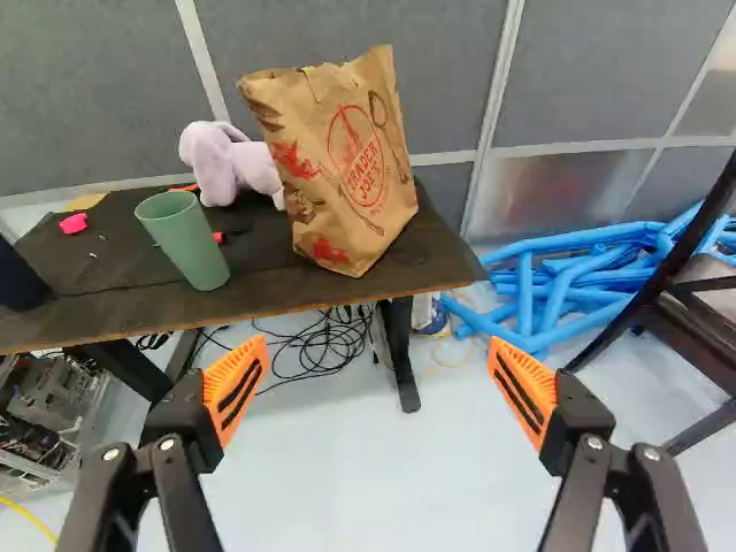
**Moving the green cup which way, left or right, would make it more off-centre in the picture?
Options: right | left**
left

**Would the green cup appear on the right or left if this photo were shown unmirrored?
Options: left | right**
left

